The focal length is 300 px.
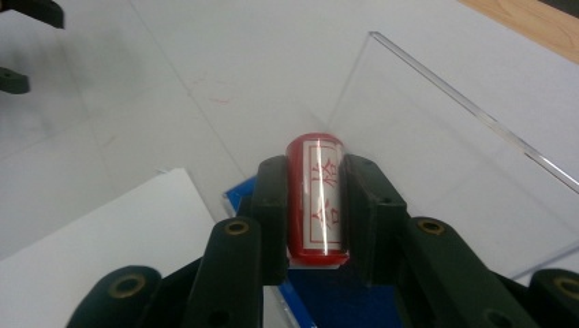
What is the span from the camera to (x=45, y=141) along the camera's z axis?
264 mm

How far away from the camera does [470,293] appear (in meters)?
0.048

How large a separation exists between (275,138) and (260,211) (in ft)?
0.581

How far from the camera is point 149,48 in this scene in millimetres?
321

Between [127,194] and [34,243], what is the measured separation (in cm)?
6.9

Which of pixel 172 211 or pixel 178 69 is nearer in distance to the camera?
pixel 172 211

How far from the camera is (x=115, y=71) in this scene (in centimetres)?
30.5

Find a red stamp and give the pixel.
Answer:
[316, 196]

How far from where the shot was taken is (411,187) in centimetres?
21.4

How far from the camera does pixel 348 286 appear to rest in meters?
0.169

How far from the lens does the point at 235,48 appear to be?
0.309 metres

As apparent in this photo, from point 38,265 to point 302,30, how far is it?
0.998 feet

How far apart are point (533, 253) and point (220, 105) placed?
0.256 m

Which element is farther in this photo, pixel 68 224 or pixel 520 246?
pixel 68 224

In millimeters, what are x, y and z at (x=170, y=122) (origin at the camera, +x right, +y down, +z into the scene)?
(-106, -37, 264)

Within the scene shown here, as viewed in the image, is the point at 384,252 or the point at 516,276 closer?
the point at 384,252

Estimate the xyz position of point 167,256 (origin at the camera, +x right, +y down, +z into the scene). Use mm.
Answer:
(-82, 62, 199)

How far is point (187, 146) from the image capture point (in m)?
0.249
